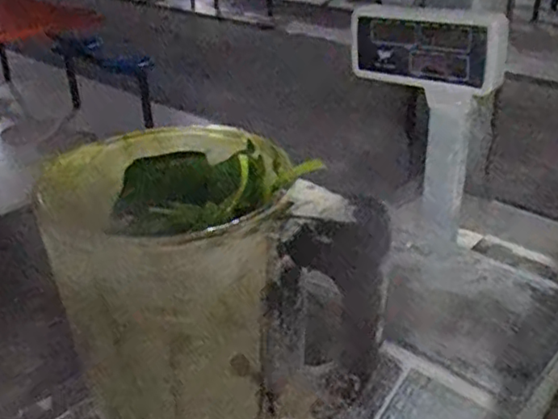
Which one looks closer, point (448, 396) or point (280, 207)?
point (280, 207)

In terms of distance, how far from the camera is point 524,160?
101.90 inches

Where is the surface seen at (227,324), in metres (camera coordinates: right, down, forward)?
(-0.028, 0.062, 0.338)

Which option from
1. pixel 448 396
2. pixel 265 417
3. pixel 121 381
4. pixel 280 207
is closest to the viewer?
pixel 280 207

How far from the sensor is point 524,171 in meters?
2.59

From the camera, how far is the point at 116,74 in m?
2.74

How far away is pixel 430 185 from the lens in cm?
88.4

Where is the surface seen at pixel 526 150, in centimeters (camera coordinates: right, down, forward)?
(100.8, -24.2, 257.2)

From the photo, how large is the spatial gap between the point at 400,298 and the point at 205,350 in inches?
17.65

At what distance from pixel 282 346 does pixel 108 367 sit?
0.328 feet

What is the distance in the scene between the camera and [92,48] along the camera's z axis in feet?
8.49

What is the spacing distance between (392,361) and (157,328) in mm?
434

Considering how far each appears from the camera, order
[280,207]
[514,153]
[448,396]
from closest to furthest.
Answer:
[280,207] → [448,396] → [514,153]

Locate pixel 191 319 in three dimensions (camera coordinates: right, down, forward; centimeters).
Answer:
(-4.6, 5.8, 32.7)

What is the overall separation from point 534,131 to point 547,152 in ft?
0.36

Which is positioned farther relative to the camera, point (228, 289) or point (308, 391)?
point (308, 391)

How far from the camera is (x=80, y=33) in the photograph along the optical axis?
253.6 centimetres

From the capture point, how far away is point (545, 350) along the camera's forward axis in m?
0.66

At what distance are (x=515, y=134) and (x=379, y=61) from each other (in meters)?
1.84

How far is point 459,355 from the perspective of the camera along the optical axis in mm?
663

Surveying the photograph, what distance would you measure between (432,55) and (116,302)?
2.035ft

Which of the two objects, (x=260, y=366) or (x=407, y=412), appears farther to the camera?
(x=407, y=412)

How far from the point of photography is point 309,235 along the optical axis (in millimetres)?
321
